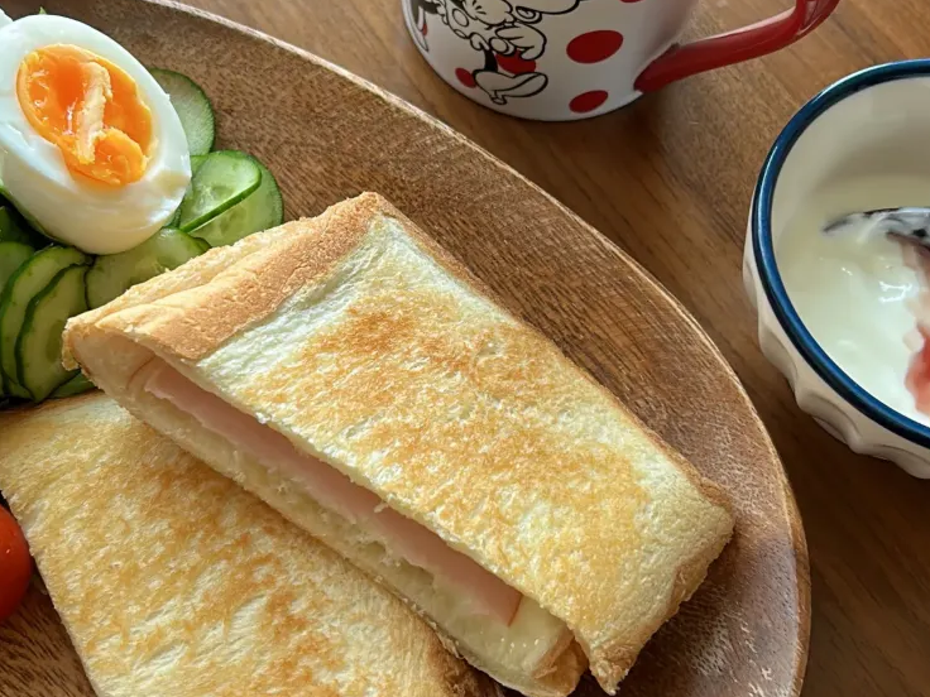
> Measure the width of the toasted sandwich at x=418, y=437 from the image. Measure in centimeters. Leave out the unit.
5.9
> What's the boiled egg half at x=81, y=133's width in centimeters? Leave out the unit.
3.8
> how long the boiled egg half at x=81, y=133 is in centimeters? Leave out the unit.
5.4
